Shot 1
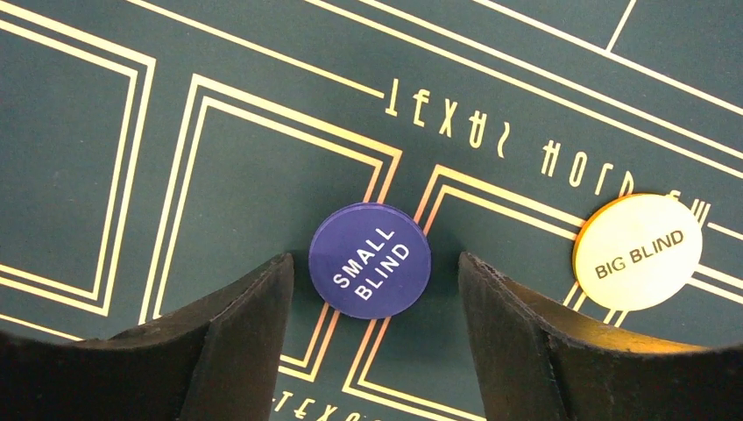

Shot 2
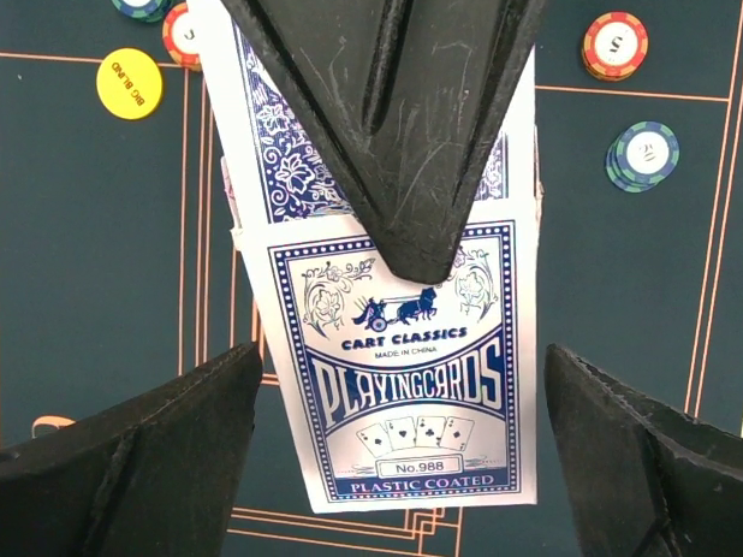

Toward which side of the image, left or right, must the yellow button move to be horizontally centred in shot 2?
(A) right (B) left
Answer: A
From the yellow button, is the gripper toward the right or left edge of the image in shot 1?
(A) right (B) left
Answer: B
